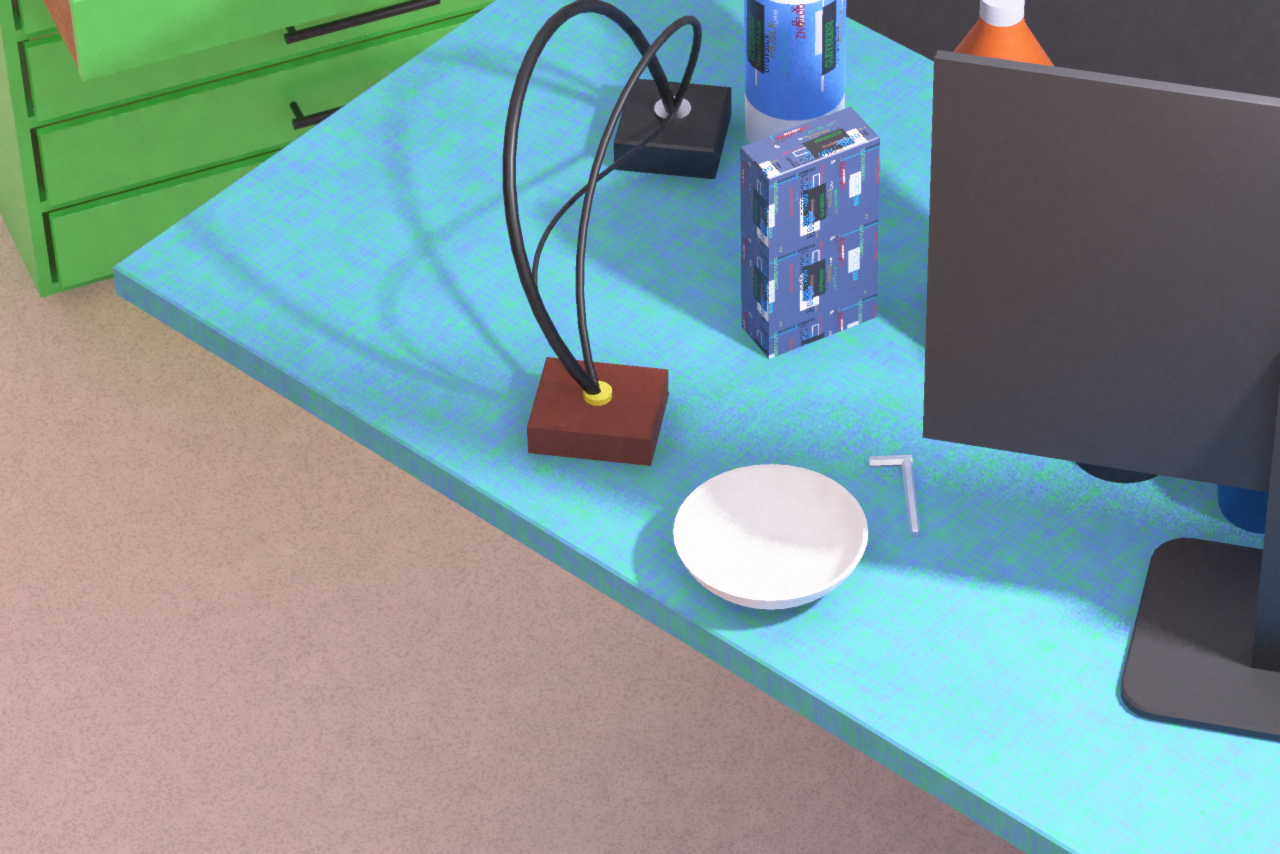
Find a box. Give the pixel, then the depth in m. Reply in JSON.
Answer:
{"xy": [809, 231], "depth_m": 3.231}

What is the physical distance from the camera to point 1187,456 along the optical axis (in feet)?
9.736

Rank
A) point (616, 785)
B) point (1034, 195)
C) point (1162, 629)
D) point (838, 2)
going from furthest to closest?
1. point (616, 785)
2. point (838, 2)
3. point (1162, 629)
4. point (1034, 195)

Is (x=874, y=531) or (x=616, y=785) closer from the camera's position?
(x=874, y=531)

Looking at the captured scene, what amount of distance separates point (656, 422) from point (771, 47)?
0.338m

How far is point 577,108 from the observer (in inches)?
138.08

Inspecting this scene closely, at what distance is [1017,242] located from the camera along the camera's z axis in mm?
2880

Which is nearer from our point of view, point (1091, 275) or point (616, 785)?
point (1091, 275)

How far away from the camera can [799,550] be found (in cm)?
314.4

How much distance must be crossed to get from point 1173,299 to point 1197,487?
1.100ft

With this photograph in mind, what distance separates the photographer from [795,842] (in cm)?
404.7

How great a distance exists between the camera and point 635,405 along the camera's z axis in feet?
10.557

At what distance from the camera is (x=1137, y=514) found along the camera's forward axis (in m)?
3.169

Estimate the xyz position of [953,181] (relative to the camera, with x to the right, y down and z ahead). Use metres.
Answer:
(0.196, -0.154, 2.860)

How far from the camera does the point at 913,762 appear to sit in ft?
9.885

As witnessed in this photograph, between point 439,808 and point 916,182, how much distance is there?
0.922 m

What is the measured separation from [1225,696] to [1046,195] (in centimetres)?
39.3

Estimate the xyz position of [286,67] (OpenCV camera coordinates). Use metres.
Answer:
(-0.350, -0.356, 4.523)

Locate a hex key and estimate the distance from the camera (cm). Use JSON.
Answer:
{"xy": [908, 486], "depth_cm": 318.4}
